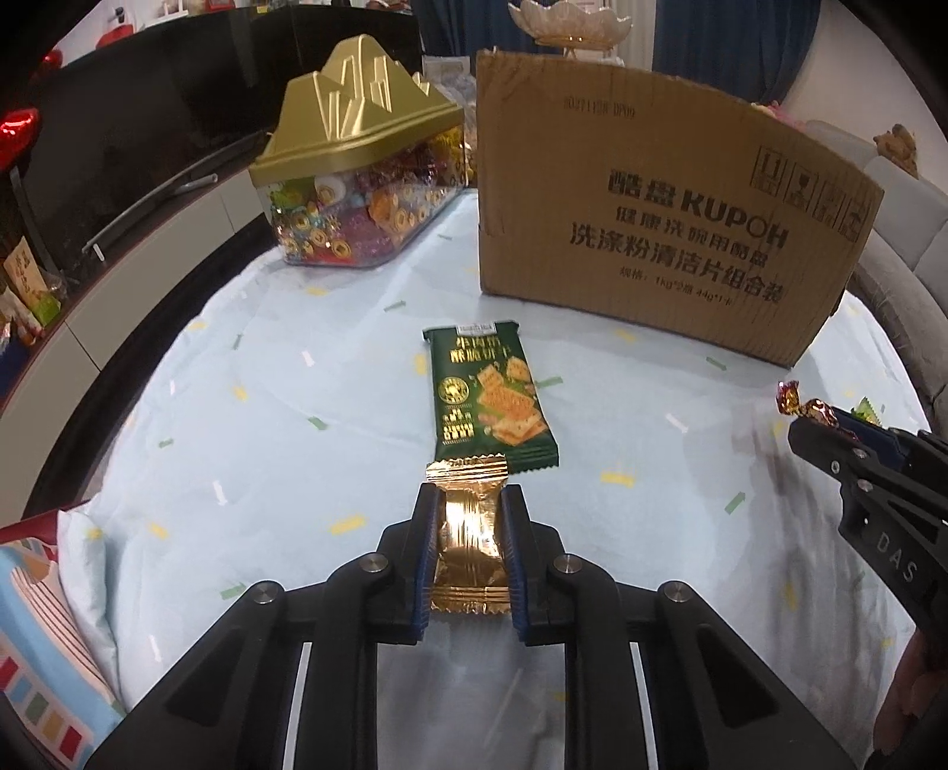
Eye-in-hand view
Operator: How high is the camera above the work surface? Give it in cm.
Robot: 13.9 cm
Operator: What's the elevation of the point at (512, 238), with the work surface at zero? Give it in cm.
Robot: 4.5 cm
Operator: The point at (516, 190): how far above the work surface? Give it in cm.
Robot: 7.5 cm
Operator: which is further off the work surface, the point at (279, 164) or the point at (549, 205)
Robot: The point at (279, 164)
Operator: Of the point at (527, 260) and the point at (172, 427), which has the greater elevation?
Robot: The point at (527, 260)
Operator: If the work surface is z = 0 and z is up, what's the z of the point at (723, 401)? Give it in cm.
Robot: 0.0 cm
